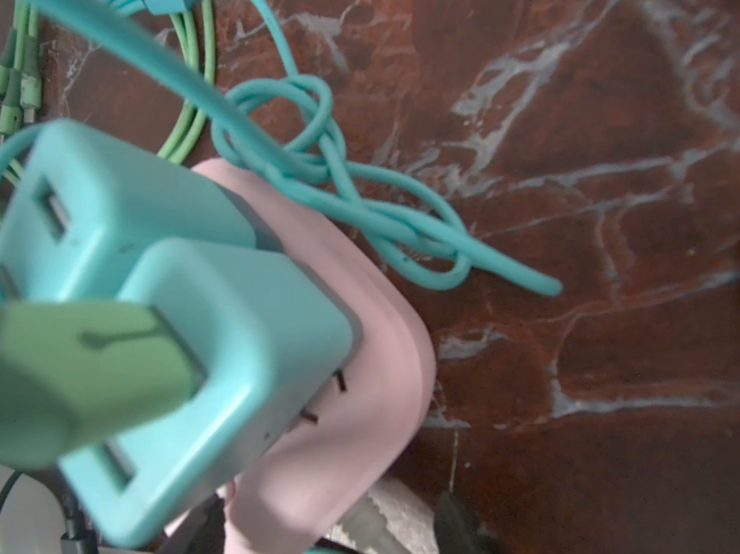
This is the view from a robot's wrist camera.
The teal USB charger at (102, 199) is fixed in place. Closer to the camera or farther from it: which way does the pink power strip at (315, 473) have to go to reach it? closer
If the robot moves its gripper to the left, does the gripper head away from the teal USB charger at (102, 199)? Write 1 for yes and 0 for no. 0
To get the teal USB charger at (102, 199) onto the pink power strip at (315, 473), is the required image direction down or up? down
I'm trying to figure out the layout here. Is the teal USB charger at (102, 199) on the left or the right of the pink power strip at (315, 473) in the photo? left
